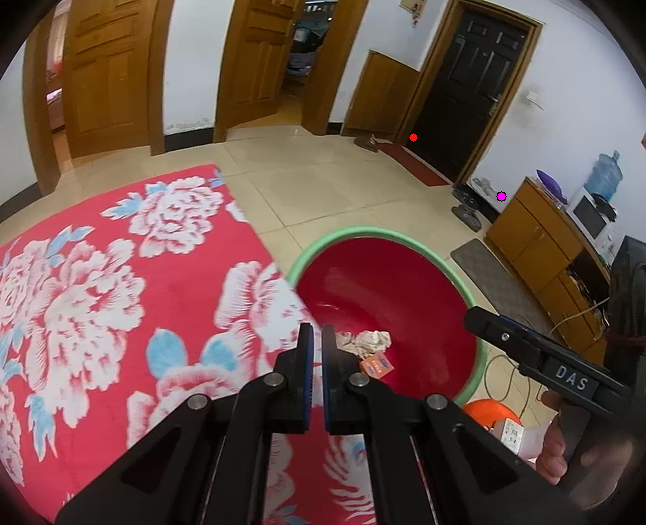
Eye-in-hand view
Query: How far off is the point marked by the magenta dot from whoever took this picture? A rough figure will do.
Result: Roughly 167 centimetres.
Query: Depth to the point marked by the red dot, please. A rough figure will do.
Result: Roughly 232 centimetres.
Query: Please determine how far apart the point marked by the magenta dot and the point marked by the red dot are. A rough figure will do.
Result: Roughly 118 centimetres.
